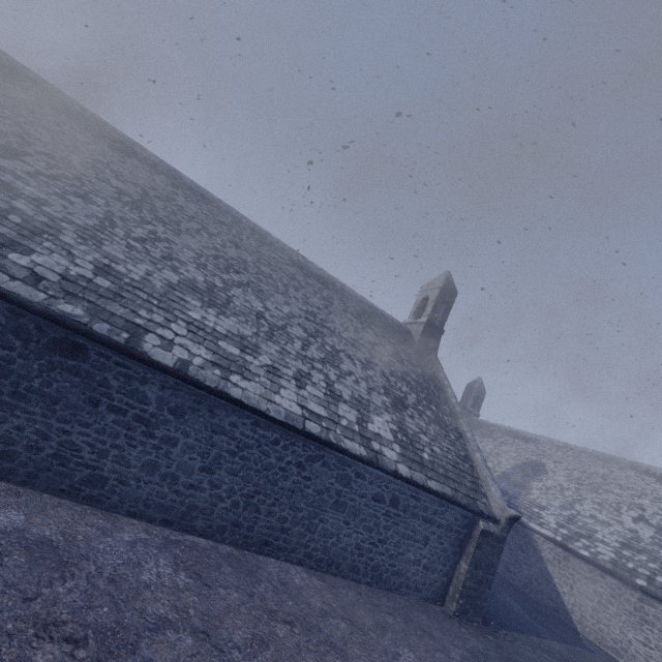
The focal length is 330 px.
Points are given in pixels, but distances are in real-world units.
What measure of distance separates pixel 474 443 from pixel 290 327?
26.9ft

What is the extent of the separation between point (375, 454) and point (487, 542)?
4775 millimetres

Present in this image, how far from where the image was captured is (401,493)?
9.10m

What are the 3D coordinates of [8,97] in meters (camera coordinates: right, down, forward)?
(-9.34, -6.76, 9.59)

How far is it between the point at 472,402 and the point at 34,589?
108 feet

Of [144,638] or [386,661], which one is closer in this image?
[144,638]

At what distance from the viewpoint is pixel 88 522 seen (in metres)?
5.71

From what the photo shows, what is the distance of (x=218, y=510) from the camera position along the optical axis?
7121 millimetres

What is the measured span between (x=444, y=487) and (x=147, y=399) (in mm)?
8292

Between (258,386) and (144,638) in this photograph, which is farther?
(258,386)

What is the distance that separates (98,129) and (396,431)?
47.1ft

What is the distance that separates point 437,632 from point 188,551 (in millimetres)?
6293

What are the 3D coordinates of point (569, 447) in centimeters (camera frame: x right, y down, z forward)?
(1695, 827, 2353)

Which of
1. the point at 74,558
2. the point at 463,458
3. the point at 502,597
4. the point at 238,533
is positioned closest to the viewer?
the point at 74,558

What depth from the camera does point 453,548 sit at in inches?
387

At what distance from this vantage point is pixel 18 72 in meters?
10.7

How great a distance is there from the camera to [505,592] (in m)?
14.5

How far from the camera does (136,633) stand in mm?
4148

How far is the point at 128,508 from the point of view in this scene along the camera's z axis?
6.44m

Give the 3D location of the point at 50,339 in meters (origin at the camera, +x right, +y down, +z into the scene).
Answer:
(-5.08, 0.16, 5.99)

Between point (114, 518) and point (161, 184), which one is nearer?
point (114, 518)

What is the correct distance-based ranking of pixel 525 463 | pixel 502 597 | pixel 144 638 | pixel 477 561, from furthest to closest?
pixel 525 463
pixel 502 597
pixel 477 561
pixel 144 638

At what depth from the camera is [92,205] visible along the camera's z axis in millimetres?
8422
